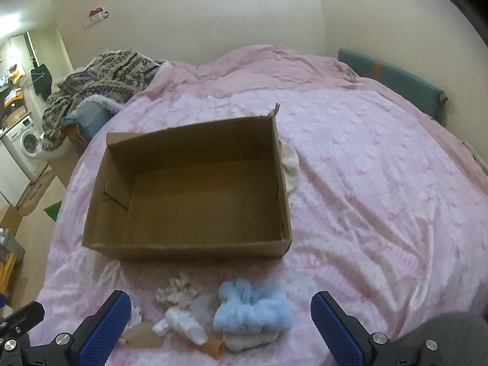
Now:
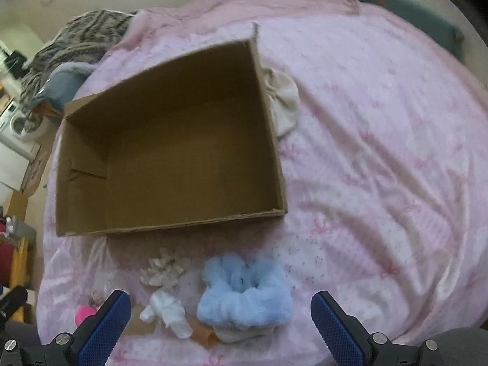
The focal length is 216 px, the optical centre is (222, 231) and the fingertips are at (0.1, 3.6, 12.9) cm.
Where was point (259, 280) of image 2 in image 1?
[266, 296]
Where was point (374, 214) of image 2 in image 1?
[354, 254]
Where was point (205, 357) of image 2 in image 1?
[213, 365]
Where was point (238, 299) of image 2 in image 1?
[252, 307]
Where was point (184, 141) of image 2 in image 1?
[204, 190]
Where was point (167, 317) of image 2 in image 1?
[185, 324]
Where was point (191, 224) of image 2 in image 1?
[209, 248]
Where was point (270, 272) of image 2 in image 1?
[275, 292]
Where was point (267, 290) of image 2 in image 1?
[276, 300]
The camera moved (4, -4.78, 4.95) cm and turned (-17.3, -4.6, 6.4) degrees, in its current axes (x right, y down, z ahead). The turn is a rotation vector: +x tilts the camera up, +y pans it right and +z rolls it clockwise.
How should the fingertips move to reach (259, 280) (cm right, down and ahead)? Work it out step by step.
Same point in image 1: (266, 296)
Lens distortion: small
With the camera's turn undone = (266, 296) rotated by (17.3, 4.6, -6.4) degrees = (286, 224)
Disparity in y = 224 - 280 = -56 px
Pixels from centre = 224 - 231 = -7 px
Depth = (focal length * move down - pixels from centre * move ahead) / disparity = (216 * (-4.78) - (-7) * 4.95) / (-56) = (-1032.48 - (-34.65)) / (-56) = -997.83 / (-56) = 17.8 cm
Right of the camera = (x - centre x) * depth / focal length = (259 - 222) * 17.8 / 216 = 3.0 cm
Down from the camera = (y - centre y) * depth / focal length = (280 - 231) * 17.8 / 216 = 4.0 cm
From the fingertips = (right, down, depth) - fingertips = (3.0, 4.0, 17.8) - (0.1, 3.6, 12.9) = (2.9, 0.4, 4.9) cm
Would closing now pinch that exact spot? no
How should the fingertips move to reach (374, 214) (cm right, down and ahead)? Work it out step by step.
Same point in image 1: (354, 254)
Lens distortion: too large to triangulate
Estimated depth ≈ 19.2 cm
Right of the camera ≈ 16.5 cm
Down from the camera ≈ -1.9 cm
From the fingertips = (right, down, depth) - fingertips = (16.5, -1.9, 19.2) - (0.1, 3.6, 12.9) = (16.4, -5.5, 6.3) cm
Would closing now pinch that exact spot? no
